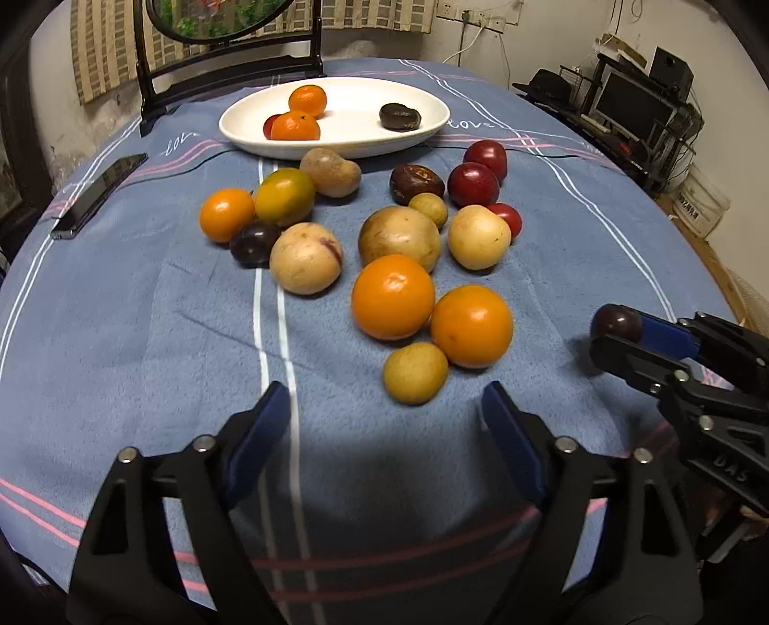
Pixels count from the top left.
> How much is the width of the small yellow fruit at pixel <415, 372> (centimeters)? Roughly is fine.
approximately 3 cm
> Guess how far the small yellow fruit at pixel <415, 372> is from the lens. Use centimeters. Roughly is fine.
approximately 11 cm
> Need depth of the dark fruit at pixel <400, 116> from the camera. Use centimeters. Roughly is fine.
approximately 26 cm
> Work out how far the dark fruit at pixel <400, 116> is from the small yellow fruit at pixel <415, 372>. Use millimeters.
approximately 265 mm
